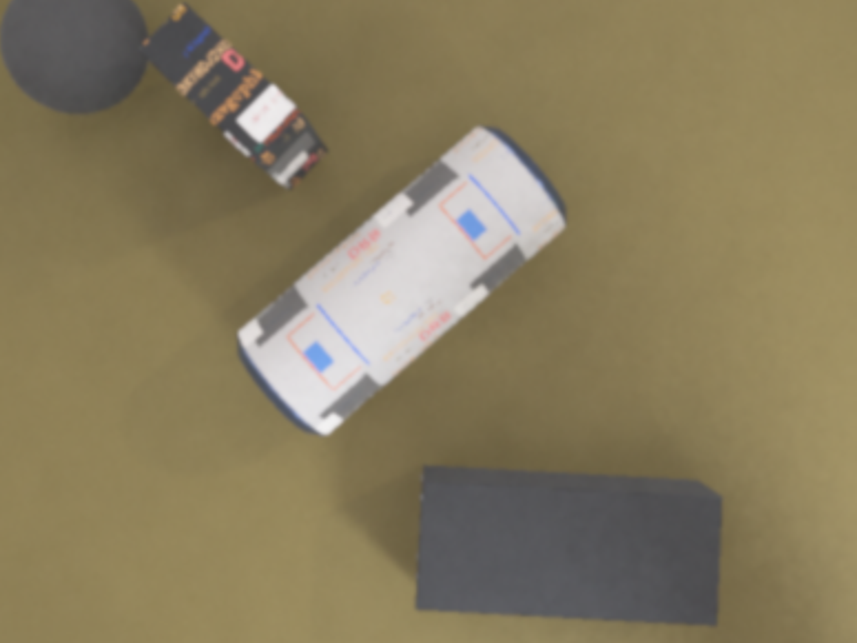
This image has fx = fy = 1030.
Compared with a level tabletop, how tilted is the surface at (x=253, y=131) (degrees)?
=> 0
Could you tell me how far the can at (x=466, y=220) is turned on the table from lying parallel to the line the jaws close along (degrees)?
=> 40
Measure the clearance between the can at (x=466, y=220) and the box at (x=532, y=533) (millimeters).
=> 37
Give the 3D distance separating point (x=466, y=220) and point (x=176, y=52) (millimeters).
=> 120
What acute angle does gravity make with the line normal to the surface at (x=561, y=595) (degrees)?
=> 0
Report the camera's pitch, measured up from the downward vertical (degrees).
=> 1
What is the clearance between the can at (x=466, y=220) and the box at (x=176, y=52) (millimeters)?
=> 34
